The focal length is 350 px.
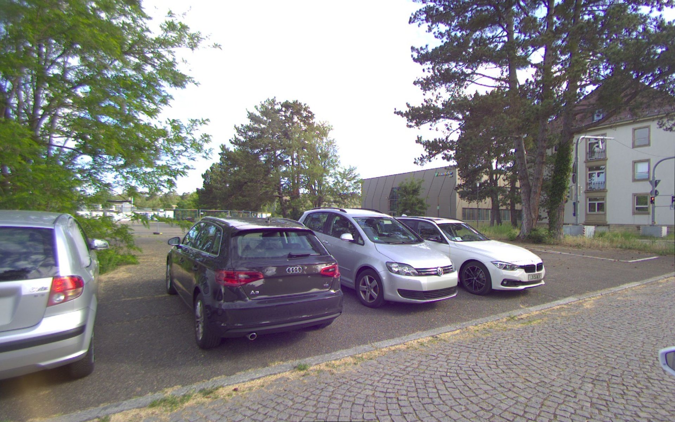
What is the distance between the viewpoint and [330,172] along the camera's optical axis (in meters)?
45.3

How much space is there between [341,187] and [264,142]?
13.2 m

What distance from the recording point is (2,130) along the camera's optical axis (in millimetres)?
5229

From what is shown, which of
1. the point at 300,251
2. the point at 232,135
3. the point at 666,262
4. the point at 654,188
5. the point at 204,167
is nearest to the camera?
the point at 300,251

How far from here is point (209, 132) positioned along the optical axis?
1106 cm

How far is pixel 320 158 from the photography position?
48233 mm

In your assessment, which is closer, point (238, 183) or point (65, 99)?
point (65, 99)

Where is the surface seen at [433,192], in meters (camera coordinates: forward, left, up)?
(61.99, -16.77, 3.70)

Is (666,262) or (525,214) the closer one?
(666,262)

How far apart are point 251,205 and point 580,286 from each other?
136 feet

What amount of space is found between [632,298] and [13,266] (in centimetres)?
910

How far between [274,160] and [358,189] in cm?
1447

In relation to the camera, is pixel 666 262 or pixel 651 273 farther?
pixel 666 262

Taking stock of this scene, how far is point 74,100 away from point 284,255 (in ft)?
19.7

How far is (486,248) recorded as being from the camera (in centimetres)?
693

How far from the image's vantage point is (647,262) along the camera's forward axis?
38.0ft

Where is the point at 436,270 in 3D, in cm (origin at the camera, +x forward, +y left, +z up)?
(570, -158, -91)

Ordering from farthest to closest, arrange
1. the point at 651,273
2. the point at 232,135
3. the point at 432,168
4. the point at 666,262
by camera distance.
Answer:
the point at 432,168 → the point at 232,135 → the point at 666,262 → the point at 651,273

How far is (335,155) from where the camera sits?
44.9 m

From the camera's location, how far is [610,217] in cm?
3948

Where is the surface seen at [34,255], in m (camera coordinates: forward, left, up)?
(2.92, 2.58, -0.34)

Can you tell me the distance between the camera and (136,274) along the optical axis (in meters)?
7.27

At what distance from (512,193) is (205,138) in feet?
124
